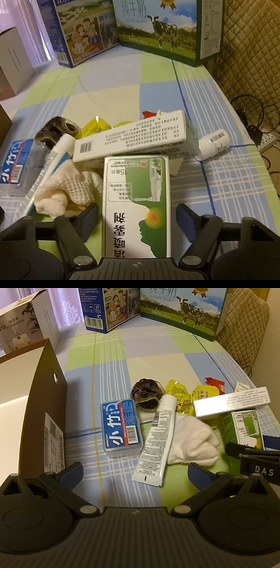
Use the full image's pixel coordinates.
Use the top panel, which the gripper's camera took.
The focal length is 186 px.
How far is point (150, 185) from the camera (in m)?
0.150
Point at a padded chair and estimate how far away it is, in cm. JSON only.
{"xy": [259, 48], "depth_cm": 42.9}
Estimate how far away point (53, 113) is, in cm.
32.4
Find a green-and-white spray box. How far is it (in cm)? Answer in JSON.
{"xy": [137, 196], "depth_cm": 14.8}
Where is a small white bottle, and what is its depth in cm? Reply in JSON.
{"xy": [213, 143], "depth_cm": 21.0}
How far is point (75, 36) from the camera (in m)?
0.385
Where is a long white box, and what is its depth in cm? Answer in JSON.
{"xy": [135, 137], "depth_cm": 15.5}
